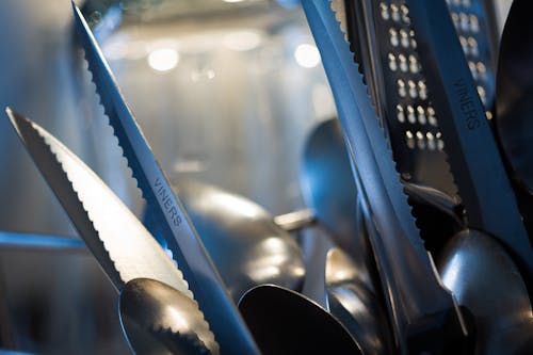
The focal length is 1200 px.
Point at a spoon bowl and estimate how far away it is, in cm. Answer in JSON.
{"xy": [242, 239], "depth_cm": 39.2}
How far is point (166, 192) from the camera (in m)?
0.316
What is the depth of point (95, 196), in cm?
32.4
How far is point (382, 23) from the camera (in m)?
0.347
